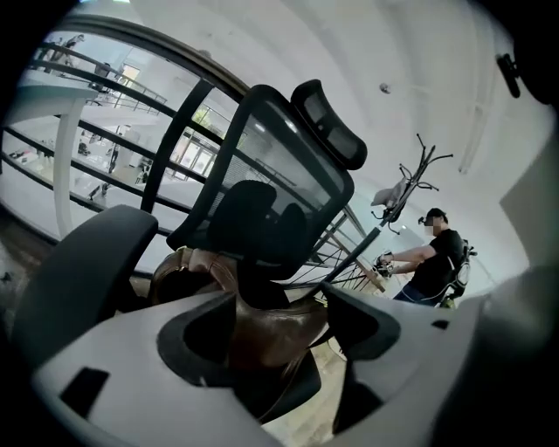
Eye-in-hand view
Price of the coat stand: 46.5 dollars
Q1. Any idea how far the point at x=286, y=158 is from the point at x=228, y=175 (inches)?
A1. Best guess: 6.7 inches.

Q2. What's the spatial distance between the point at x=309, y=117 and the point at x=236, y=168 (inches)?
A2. approx 10.9 inches

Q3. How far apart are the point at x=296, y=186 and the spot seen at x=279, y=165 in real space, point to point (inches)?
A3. approx 3.3 inches

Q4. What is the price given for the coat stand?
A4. The coat stand is priced at 46.5 dollars.

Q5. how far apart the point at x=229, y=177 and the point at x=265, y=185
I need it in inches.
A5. Roughly 3.9 inches in a straight line.

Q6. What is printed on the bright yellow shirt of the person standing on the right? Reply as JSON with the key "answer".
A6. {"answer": "The person's shirt is not bright yellow; it is black."}

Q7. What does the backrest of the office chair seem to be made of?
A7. Black mesh in a plastic frame

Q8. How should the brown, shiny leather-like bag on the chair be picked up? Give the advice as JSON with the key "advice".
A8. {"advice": "Grip it gently but firmly and lift it slowly, keeping it level so its contents don't spill and its surface isn't scratched."}

